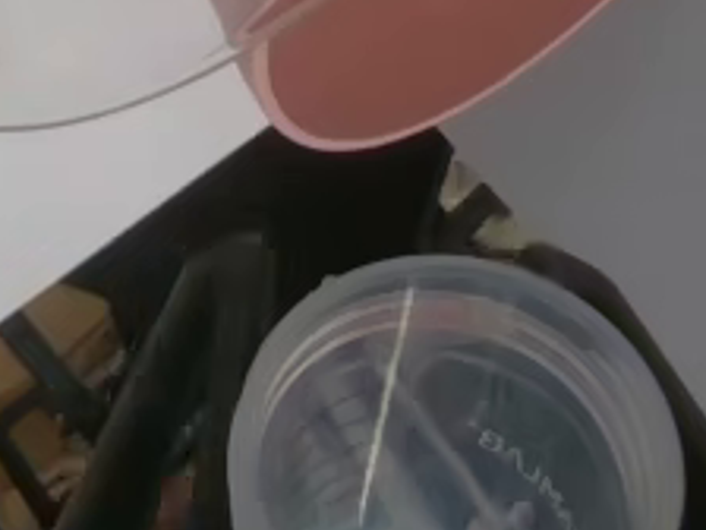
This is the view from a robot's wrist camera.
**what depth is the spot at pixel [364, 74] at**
Roughly 24.5 centimetres.

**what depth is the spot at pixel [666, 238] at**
Roughly 53.4 centimetres.

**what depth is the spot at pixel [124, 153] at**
Roughly 32.8 centimetres.

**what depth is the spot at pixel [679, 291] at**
Roughly 53.9 centimetres.

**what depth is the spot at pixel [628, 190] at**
Roughly 54.0 centimetres.

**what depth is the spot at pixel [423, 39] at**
Roughly 25.9 centimetres.

